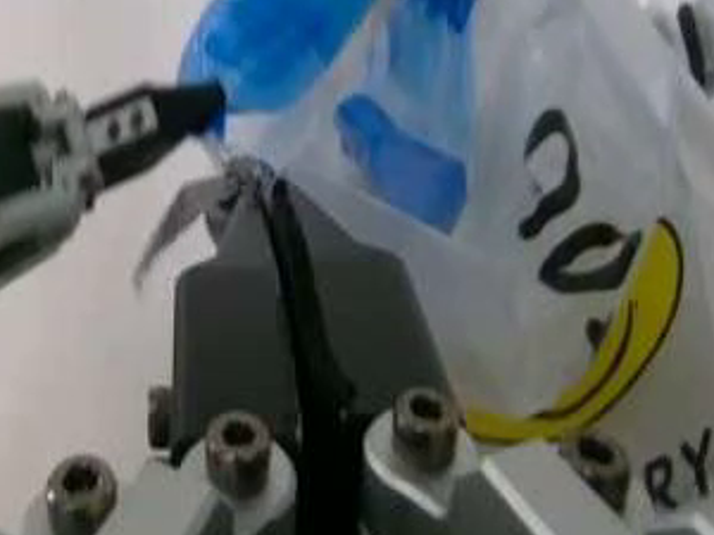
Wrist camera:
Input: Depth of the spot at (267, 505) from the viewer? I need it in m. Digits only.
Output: 0.087
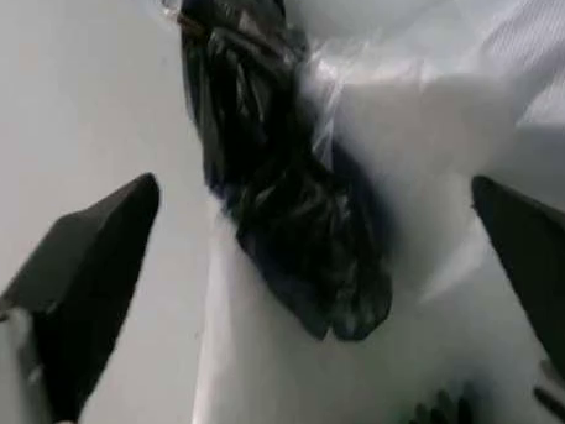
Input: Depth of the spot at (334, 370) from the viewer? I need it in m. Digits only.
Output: 0.173
